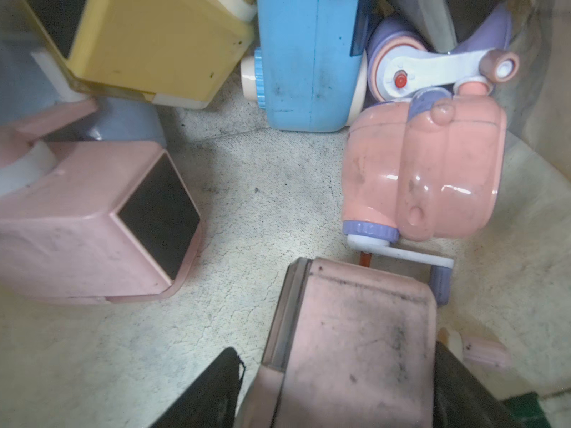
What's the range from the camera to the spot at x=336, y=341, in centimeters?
The spot at x=336, y=341 sits about 7.7 centimeters away.
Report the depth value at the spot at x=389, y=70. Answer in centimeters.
11.9 centimeters or so.
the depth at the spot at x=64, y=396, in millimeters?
Close to 136 millimeters.
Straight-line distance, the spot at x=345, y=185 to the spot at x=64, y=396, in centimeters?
Roughly 18.3 centimeters in a straight line.
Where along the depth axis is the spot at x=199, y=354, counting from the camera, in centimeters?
Around 13.9 centimeters.
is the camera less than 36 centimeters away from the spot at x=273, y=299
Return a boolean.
True
